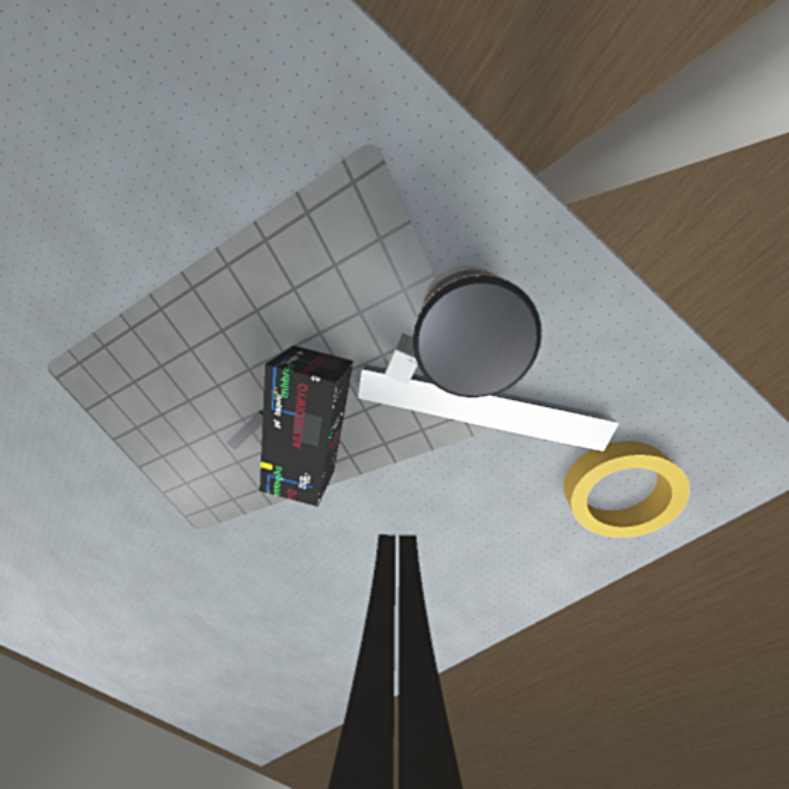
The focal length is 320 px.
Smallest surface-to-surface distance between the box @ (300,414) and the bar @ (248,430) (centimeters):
2.1
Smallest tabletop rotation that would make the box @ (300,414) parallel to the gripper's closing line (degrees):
77
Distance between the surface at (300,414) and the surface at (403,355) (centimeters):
10.6
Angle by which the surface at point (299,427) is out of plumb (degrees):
90
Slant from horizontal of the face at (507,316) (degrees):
0
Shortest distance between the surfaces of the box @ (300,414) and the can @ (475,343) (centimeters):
7.7
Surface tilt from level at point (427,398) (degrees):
0
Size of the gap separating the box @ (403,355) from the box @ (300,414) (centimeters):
4.0
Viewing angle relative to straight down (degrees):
26
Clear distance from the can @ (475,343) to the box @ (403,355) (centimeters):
0.9
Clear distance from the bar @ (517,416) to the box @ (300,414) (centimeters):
1.2
